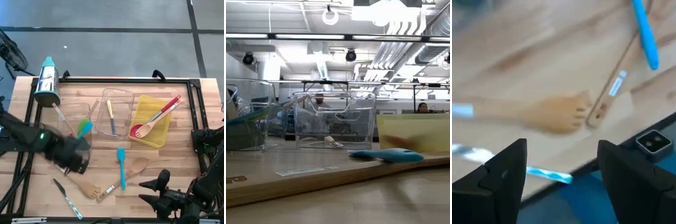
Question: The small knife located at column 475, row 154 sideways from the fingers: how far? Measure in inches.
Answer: 4.3 in to the left, more or less.

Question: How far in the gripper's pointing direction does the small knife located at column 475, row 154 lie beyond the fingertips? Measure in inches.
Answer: Approx. 6.2 in.

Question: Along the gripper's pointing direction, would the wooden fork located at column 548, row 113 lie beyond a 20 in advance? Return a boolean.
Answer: false

